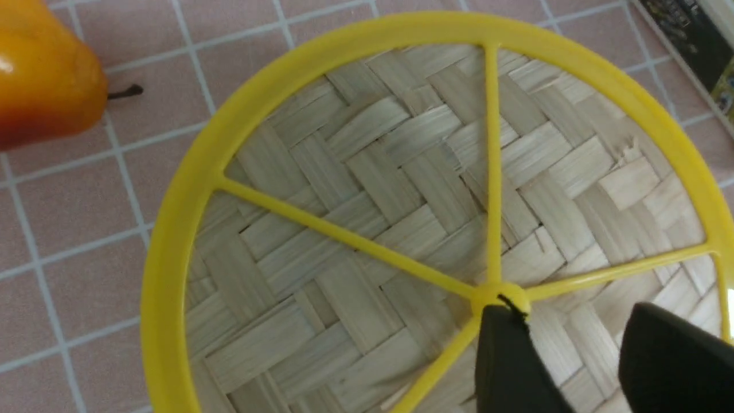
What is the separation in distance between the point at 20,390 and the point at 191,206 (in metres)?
0.14

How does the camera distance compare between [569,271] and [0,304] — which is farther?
[0,304]

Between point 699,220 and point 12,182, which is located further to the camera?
point 12,182

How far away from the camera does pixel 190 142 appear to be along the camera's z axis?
25.3cm

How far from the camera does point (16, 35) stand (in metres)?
0.19

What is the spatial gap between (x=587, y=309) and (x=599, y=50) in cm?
17.5

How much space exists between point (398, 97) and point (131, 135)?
14.1 cm

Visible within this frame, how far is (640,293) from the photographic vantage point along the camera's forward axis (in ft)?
0.60

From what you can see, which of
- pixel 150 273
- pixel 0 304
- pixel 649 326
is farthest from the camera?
pixel 0 304

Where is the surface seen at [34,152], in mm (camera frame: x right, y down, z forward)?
(-156, -28, 242)

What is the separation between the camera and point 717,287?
0.19 metres

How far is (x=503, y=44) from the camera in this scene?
19.6 centimetres

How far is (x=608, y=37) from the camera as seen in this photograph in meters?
0.29

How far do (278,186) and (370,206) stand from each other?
0.03 m

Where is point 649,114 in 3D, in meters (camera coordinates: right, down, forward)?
(0.107, -0.038, 0.199)

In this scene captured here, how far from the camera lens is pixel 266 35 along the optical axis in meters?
0.27

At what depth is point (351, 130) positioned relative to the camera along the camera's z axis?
181 millimetres

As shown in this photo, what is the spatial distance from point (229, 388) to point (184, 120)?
0.474 ft

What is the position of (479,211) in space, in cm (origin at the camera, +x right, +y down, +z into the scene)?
(3.8, 0.0, 17.8)

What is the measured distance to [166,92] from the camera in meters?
0.26

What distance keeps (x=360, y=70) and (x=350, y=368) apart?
10.4 centimetres

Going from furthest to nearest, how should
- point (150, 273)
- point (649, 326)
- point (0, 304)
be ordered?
point (0, 304) > point (150, 273) > point (649, 326)

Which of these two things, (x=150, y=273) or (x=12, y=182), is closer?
(x=150, y=273)
